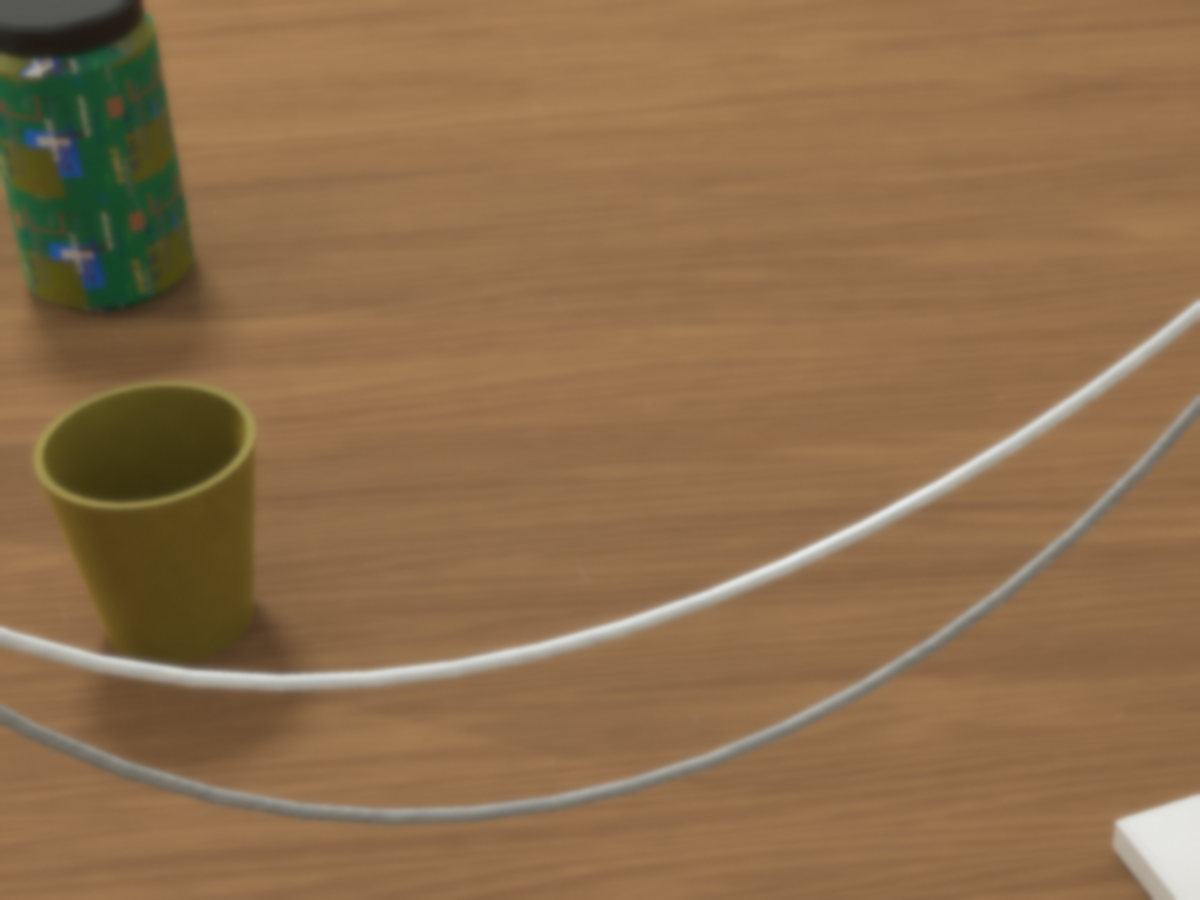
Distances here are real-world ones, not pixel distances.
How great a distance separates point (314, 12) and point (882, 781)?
2.207ft

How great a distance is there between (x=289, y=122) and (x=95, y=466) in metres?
0.379

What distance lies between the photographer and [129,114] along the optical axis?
3.133ft

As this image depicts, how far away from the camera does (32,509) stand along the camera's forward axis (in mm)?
885

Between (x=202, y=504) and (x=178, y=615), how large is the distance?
5.0 centimetres

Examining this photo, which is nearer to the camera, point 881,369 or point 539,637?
point 539,637

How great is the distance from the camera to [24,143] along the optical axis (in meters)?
0.953

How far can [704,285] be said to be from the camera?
99.7cm

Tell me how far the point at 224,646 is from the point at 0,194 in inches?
15.07

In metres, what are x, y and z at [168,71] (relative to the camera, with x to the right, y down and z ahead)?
(-0.229, -0.201, 1.202)

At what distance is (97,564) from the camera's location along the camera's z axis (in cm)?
77.4

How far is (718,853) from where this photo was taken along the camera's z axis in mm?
715

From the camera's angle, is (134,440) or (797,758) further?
(134,440)

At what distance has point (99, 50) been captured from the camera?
938mm

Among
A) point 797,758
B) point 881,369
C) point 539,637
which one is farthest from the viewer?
point 881,369

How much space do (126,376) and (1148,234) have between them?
45.4 centimetres

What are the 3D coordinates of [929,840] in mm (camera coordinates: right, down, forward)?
(104, 123, 715)

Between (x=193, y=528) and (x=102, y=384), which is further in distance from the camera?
(x=102, y=384)

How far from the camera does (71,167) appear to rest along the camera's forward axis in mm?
956

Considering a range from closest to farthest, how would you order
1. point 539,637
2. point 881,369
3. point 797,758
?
point 797,758
point 539,637
point 881,369

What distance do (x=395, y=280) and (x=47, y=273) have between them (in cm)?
15.2

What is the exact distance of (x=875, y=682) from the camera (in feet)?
1.849

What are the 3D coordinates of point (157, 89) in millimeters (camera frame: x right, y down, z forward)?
(-189, -154, 968)
